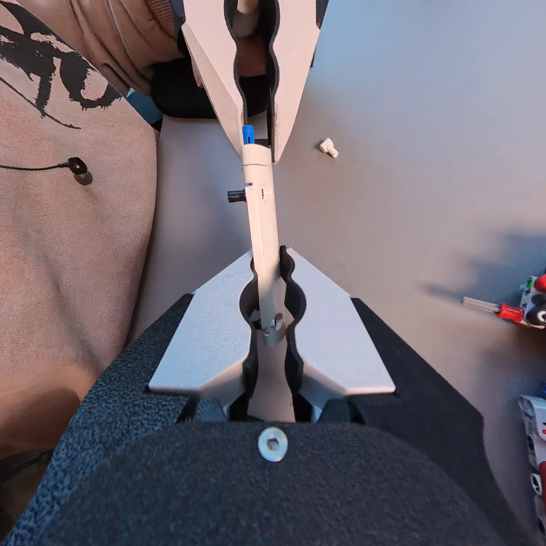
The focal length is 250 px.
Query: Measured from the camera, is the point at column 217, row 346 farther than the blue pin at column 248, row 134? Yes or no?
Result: no
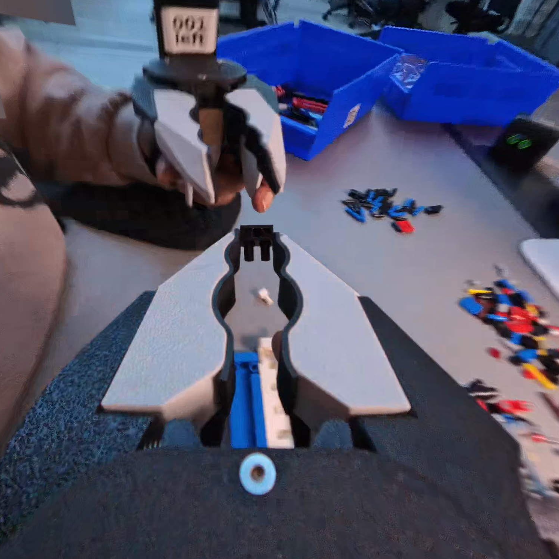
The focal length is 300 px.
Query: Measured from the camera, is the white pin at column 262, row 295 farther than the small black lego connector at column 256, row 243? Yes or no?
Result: yes
